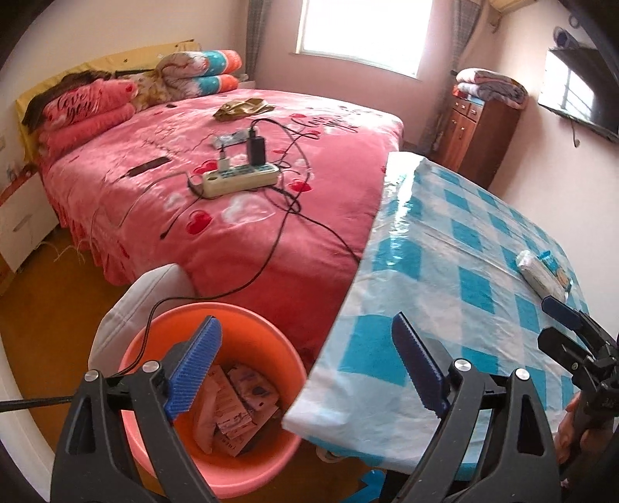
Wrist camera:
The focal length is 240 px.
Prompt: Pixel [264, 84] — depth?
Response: 238.2 centimetres from the camera.

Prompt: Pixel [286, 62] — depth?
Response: 213.3 centimetres from the camera.

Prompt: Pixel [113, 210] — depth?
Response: 44.5 centimetres from the camera.

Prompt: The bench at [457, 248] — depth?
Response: 27.1 centimetres from the camera.

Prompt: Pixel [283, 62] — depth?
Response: 214.0 centimetres from the camera.

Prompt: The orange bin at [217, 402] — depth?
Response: 29.5 centimetres from the camera.

